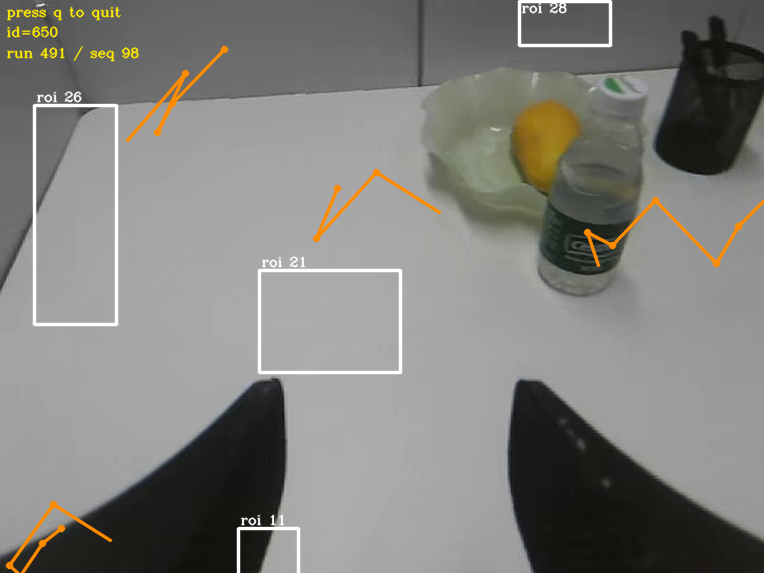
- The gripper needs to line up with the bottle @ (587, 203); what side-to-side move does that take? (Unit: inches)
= 5.5 to the right
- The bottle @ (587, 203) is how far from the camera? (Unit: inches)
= 16.3
